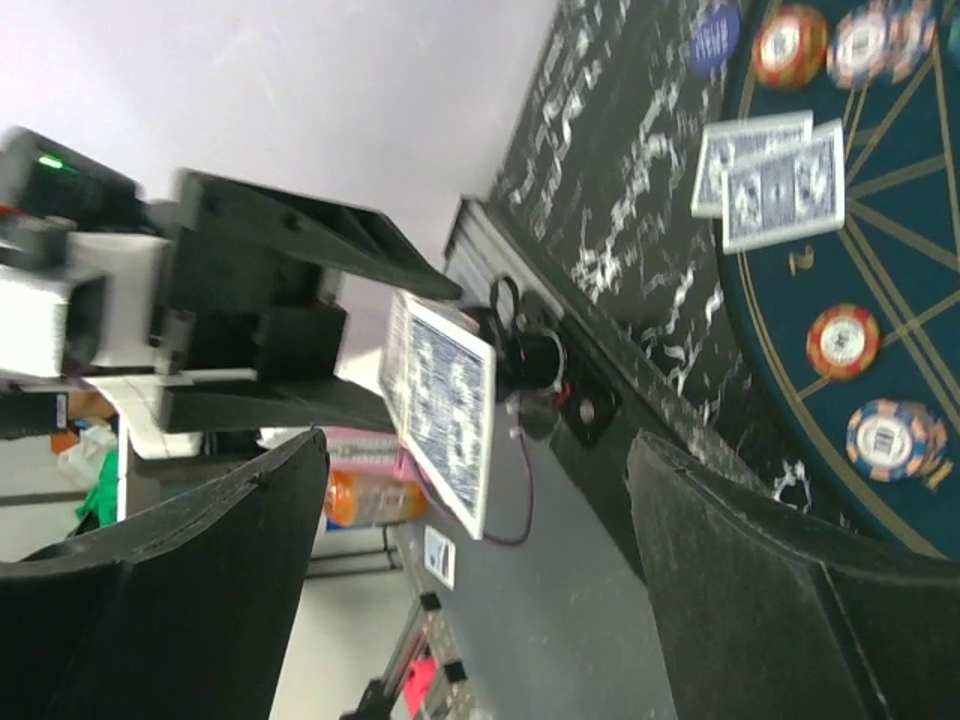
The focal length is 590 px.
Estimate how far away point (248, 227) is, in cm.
25.1
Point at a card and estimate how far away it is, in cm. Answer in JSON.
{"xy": [785, 195], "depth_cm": 39.4}
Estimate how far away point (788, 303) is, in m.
0.391
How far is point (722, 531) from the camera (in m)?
0.091
